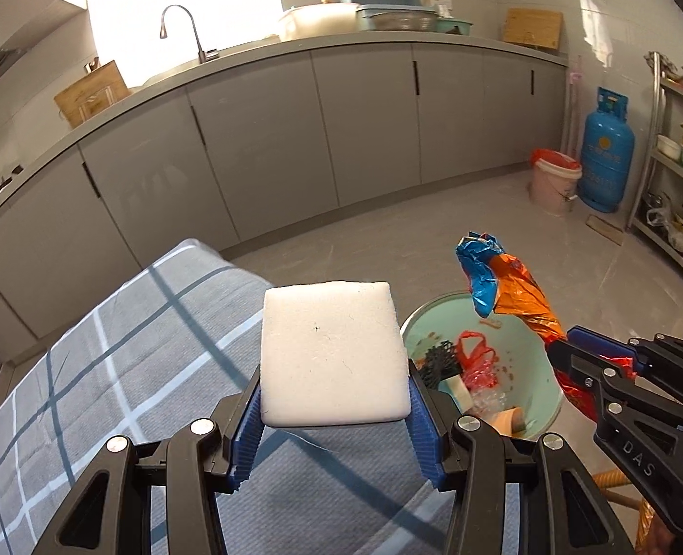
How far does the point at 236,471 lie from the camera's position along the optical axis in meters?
0.064

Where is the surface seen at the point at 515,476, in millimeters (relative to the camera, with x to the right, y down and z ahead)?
(49, 54, 60)

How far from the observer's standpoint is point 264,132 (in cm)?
92.7

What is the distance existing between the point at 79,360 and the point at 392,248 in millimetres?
1026

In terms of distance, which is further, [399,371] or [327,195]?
[327,195]

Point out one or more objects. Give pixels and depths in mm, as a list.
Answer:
- bin (530, 349): 352 mm
- red plastic bag (477, 359): 420 mm
- white foam block (331, 354): 105 mm
- grey checked cloth (117, 363): 243 mm
- pink bucket (555, 183): 1054 mm

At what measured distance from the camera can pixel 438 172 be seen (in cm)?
129.9

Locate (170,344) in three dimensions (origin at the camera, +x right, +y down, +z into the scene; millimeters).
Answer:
(-167, 64, 256)

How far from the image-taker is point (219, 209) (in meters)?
1.029

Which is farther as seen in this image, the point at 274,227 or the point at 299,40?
the point at 274,227

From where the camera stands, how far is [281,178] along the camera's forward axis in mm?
1058

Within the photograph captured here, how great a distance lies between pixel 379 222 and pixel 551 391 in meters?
1.037

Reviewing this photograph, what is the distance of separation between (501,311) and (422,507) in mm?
125

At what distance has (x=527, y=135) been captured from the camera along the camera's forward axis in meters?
1.345

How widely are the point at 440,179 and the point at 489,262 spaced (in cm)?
130.8

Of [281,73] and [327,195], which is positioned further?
[327,195]

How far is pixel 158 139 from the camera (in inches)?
30.84

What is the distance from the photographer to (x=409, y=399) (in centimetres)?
9.7
